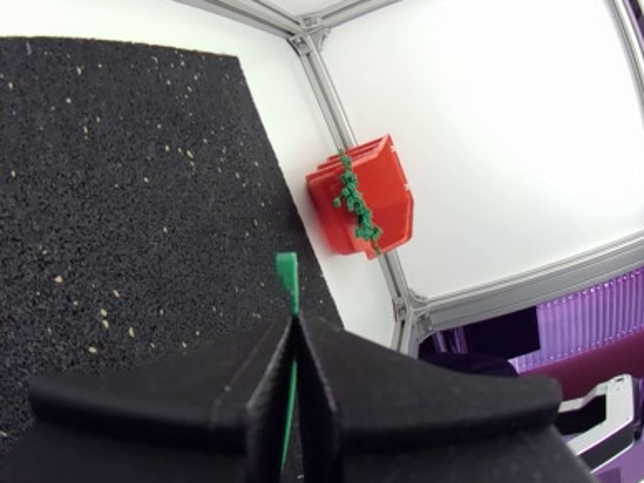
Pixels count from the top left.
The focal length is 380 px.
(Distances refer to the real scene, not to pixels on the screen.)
range the spot at pixel (30,77) to the spot at pixel (276,20) = 0.510 m
depth of the spot at pixel (30,77) = 0.164 m
direct distance the spot at pixel (35,125)–the spot at pixel (138,322) = 0.139 m
the spot at pixel (97,329) depth estimate = 0.184 m
the spot at pixel (596,226) distance from viewpoint = 0.729 m
camera proximity the spot at pixel (35,125) vs the spot at pixel (276,20) = the spot at pixel (35,125)
distance camera to the spot at pixel (138,322) = 0.214 m
range to the spot at pixel (82,407) = 0.035 m
